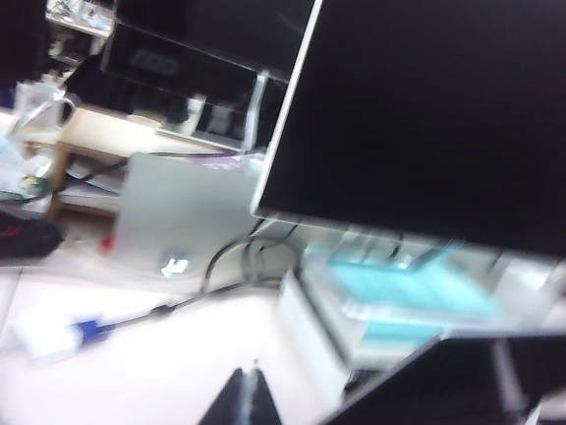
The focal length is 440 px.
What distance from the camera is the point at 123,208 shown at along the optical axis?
1.917 ft

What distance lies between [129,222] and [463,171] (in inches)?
16.58

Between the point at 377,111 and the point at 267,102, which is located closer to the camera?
the point at 377,111

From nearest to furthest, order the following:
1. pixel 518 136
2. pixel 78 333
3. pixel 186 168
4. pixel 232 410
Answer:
pixel 232 410 < pixel 78 333 < pixel 518 136 < pixel 186 168

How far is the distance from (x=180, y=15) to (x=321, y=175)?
14.42 inches

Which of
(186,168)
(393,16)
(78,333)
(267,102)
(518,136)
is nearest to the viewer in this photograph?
(393,16)

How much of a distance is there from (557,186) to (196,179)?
1.519 feet

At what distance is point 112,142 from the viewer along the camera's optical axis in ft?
2.08

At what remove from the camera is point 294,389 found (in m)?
0.49

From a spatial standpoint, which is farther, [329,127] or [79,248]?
[79,248]

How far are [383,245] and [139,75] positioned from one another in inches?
17.28

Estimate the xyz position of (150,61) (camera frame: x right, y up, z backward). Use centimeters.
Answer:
(-19.3, 22.1, -65.6)

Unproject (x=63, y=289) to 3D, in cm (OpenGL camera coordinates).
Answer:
(-25.2, -8.9, -52.2)

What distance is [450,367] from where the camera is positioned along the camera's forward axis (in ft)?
0.98

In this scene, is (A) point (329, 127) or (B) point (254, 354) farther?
(B) point (254, 354)

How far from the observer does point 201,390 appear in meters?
0.45

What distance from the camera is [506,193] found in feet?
1.76

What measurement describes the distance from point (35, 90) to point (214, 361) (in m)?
0.66

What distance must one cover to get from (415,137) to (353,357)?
0.24 meters

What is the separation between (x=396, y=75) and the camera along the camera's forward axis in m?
0.42

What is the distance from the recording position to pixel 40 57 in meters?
0.57

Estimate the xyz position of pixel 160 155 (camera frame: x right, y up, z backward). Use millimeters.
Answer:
(-156, 72, -571)

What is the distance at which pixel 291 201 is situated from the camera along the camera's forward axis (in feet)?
1.45
